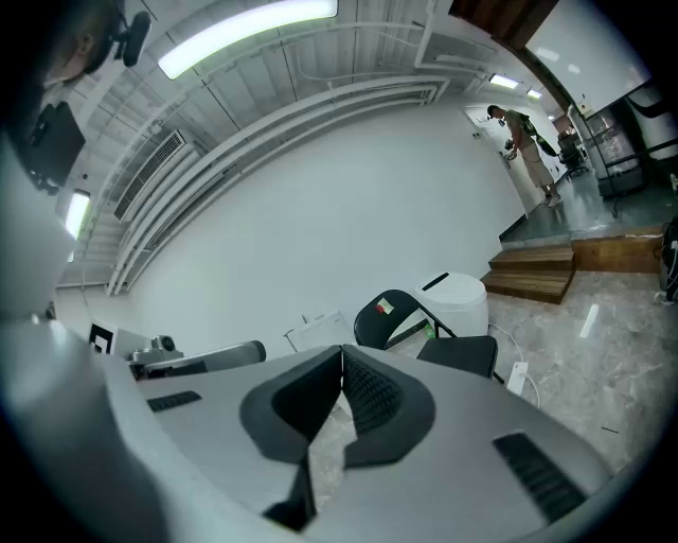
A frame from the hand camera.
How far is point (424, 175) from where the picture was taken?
1.66 m, roughly.
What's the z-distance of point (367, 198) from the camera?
Looks like 1.66 m.
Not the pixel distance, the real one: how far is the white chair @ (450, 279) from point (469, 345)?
I'd need a view that shows the white chair, and this one doesn't.
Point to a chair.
(438, 340)
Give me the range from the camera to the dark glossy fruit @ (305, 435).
I'd need a view that shows the dark glossy fruit, and this one doesn't.
